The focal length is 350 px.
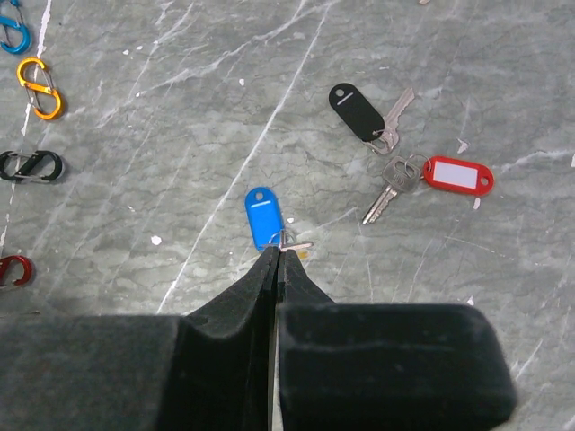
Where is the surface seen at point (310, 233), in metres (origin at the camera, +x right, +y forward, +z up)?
(0.011, 0.247, -0.015)

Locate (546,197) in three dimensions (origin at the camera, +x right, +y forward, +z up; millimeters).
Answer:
(174, 240, 11)

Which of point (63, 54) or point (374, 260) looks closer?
point (374, 260)

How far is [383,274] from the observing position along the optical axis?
0.242 m

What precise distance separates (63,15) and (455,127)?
310 mm

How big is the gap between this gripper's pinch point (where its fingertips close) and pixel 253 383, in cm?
8.9

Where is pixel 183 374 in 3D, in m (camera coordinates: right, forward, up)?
(-0.011, 0.036, -0.017)

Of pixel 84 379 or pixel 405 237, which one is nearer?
pixel 84 379

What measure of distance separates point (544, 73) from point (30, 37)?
1.256 feet

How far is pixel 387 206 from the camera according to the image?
0.246 metres

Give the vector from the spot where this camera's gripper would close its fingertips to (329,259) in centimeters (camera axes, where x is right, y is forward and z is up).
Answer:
(2.7, 9.6, -1.5)

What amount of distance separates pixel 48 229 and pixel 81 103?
0.098 meters

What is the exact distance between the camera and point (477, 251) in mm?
240

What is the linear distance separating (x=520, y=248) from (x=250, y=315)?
0.229m

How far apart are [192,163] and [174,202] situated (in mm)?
31

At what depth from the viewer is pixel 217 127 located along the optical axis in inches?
10.14

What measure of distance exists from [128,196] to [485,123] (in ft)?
0.856

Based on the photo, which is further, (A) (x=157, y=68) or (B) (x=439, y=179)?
(A) (x=157, y=68)

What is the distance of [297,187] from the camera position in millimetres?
251

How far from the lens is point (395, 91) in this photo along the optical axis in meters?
0.252

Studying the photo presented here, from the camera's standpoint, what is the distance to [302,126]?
0.254 meters

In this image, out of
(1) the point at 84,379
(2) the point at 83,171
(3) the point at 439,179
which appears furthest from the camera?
(2) the point at 83,171

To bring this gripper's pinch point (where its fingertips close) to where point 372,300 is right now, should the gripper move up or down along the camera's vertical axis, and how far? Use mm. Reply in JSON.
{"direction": "down", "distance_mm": 43}

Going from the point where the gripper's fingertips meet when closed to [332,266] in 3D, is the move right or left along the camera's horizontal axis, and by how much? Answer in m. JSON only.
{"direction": "right", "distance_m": 0.030}

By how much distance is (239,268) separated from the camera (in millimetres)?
248

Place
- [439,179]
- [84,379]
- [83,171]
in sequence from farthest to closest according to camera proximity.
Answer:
[83,171] → [439,179] → [84,379]

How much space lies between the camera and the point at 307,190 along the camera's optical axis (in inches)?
9.84
